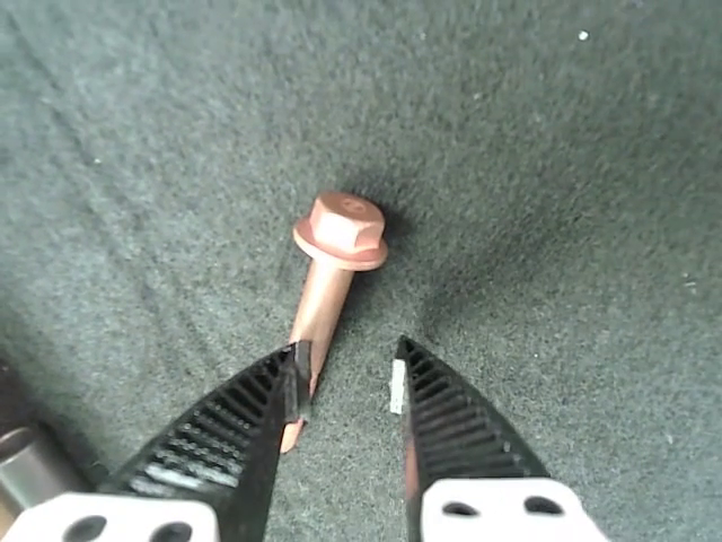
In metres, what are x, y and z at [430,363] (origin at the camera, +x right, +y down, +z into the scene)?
(0.018, 0.023, 0.118)

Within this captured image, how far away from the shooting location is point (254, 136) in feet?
0.441

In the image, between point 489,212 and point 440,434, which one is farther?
point 489,212

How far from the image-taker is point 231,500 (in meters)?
0.078

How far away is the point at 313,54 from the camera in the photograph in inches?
4.88

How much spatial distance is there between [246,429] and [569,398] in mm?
111

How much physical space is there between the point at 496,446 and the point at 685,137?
0.090 metres

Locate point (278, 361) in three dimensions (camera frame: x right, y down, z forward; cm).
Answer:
(-1.7, 2.3, 12.1)

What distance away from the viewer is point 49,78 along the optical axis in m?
0.133

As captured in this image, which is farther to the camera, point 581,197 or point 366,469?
point 366,469

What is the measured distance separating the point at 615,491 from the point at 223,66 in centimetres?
18.4

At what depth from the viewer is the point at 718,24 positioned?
0.370 feet

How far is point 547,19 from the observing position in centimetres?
11.5

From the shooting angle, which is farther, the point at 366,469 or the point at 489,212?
the point at 366,469

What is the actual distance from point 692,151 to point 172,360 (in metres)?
0.161

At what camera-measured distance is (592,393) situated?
16.0cm

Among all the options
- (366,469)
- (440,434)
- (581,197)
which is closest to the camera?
(440,434)

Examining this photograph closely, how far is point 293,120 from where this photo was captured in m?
0.132

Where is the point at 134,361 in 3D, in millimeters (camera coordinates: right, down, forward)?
(-72, 33, 172)

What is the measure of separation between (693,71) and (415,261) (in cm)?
7.9

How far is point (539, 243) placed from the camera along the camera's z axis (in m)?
0.140

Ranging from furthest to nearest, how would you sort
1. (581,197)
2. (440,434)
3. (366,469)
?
1. (366,469)
2. (581,197)
3. (440,434)

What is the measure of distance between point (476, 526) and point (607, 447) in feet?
0.387
